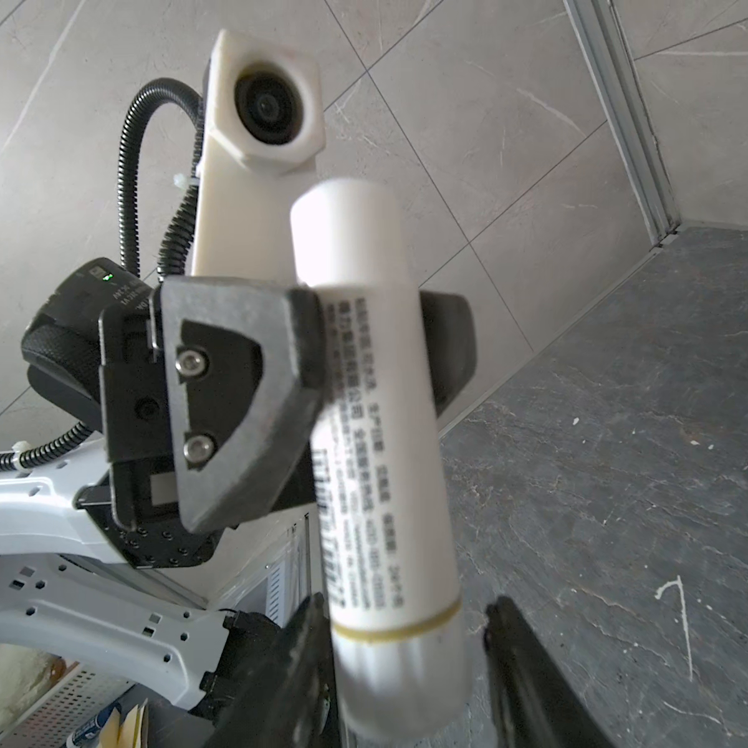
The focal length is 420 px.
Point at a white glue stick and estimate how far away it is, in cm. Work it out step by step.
Pixel: (393, 590)
Edge pixels: (313, 465), (439, 451)
Size in pixels = sqrt((439 - 313)^2 + (465 - 451)^2) = 127 px
Actual size: about 2.2 cm
Depth = focal length * actual size / size in pixels = 420 * 2.2 / 127 = 7.3 cm
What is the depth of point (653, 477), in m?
0.407
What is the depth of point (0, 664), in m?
0.662
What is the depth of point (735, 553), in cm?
32.7
